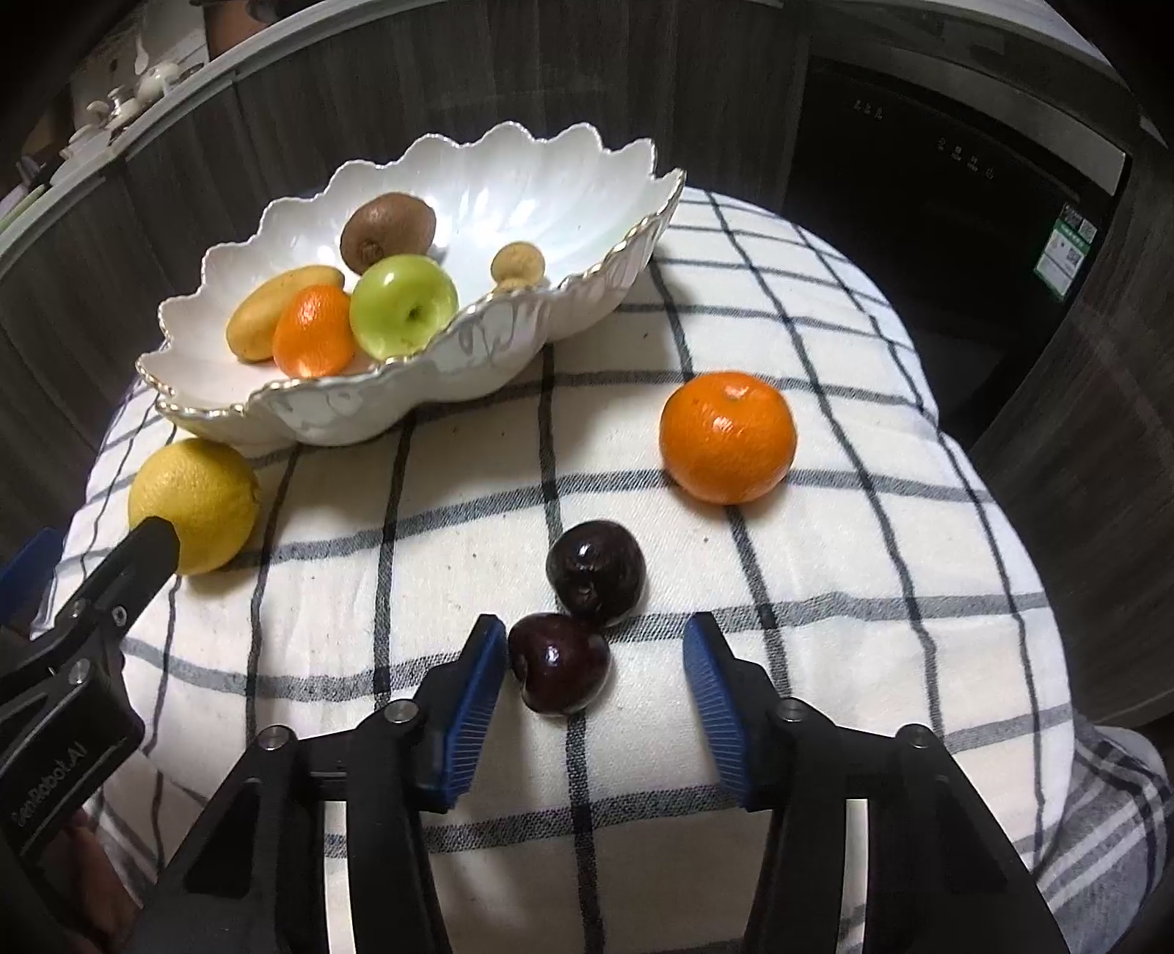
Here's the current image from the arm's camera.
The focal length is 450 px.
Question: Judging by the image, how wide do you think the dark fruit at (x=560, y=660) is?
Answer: 2.6 centimeters

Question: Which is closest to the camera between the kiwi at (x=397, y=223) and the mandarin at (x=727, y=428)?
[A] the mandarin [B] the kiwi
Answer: A

